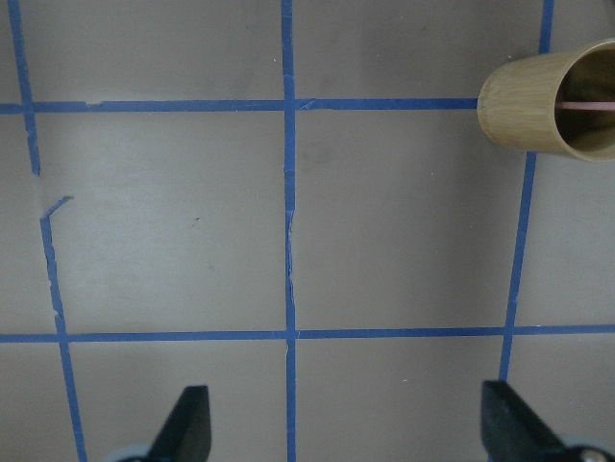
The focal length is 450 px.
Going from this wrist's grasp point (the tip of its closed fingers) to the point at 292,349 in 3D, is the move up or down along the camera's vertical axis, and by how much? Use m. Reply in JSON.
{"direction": "down", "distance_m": 0.073}

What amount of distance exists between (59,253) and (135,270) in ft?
0.26

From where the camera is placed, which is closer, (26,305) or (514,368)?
(26,305)

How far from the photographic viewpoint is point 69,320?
47.7 centimetres

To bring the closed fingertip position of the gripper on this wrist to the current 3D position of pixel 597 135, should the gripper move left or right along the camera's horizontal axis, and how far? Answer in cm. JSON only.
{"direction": "right", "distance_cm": 21.9}

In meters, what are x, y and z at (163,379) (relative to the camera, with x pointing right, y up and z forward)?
(-0.162, -0.165, 0.497)

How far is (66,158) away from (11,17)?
130 mm

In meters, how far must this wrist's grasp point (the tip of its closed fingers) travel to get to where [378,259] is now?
0.31

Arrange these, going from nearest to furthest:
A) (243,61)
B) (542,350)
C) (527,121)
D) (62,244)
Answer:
(527,121), (243,61), (62,244), (542,350)

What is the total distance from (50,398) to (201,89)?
1.252ft

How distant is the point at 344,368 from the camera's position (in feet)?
1.64

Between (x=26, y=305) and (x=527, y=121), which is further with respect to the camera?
(x=26, y=305)

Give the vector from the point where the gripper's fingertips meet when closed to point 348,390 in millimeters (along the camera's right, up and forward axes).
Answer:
(32, -122, 346)

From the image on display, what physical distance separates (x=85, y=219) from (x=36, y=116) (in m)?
0.11

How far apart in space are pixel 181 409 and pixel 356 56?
0.36 m

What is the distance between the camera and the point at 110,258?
45.9 cm

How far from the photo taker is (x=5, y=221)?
44.7 centimetres

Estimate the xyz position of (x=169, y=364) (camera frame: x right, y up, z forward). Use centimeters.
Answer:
(-15.4, -14.7, 49.3)

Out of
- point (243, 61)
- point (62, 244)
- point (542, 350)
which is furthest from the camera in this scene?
point (542, 350)

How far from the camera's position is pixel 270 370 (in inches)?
19.58

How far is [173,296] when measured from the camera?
18.59 inches

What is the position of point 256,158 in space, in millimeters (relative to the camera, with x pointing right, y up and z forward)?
(-52, 71, 436)

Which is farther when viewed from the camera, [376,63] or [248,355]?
[248,355]

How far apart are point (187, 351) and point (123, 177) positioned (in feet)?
0.65

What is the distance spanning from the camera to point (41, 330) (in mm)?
479

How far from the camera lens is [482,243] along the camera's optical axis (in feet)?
1.52

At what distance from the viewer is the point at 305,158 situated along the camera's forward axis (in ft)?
1.43
